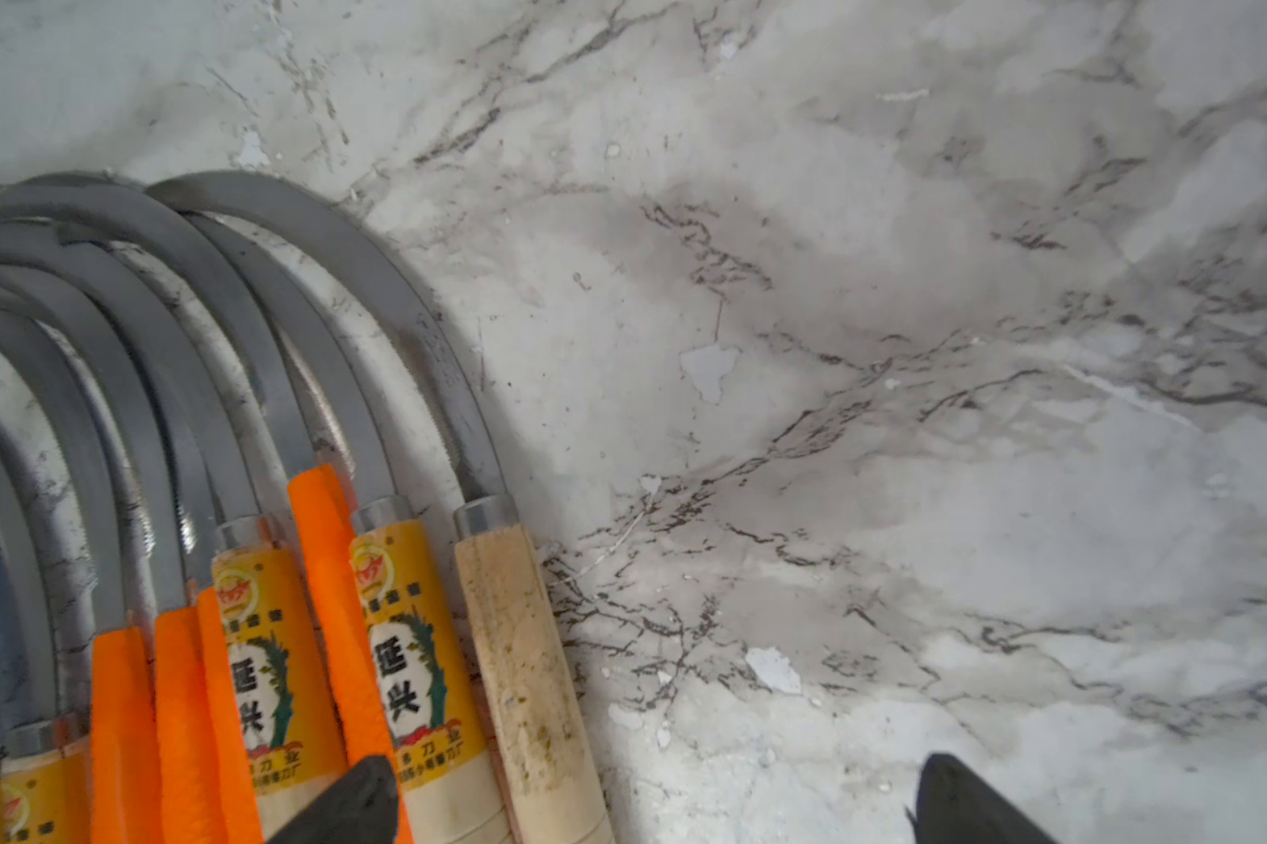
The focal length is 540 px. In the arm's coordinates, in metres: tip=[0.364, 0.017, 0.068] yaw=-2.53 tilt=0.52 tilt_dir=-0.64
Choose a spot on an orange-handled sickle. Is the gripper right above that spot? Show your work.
Orange-handled sickle: at (318, 499)
Going straight down, the gripper lands at: (682, 679)
Error right in the picture ≈ -0.112 m
Error up in the picture ≈ 0.046 m
Picture right, in the arm's axes = (cos(yaw), sin(yaw)) = (cos(-2.53), sin(-2.53)) = (-0.819, -0.574)
Picture up, in the arm's axes = (-sin(yaw), cos(yaw)) = (0.574, -0.819)
Move = error right · picture right + error up · picture up = -0.112 · (-0.819, -0.574) + 0.046 · (0.574, -0.819) = (0.118, 0.027) m
Goal = tip + move = (0.364, 0.017) + (0.118, 0.027) = (0.482, 0.044) m
Distance to move = √(0.118² + 0.027²) = 0.121 m
Lined up (within 0.02 m)? 0.121 ≥ 0.02, so no
